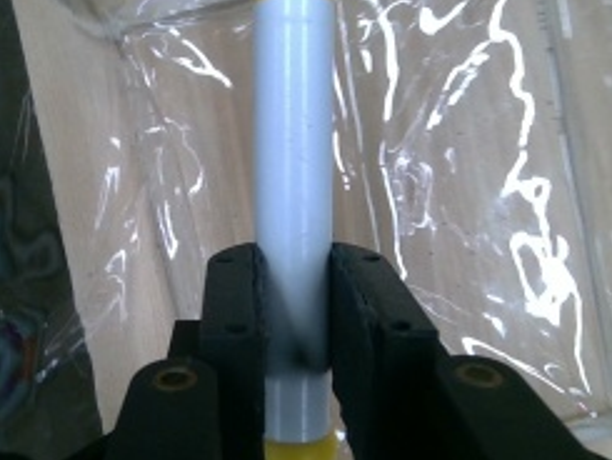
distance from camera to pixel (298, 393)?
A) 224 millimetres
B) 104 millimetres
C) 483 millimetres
B
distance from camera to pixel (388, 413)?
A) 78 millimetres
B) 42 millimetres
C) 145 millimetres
A
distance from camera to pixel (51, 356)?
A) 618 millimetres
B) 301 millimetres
B
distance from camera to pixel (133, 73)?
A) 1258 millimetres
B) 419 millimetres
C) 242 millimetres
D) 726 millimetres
C
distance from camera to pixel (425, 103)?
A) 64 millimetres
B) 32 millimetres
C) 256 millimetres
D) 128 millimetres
C
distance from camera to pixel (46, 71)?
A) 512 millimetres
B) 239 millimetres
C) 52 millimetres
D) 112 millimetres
B
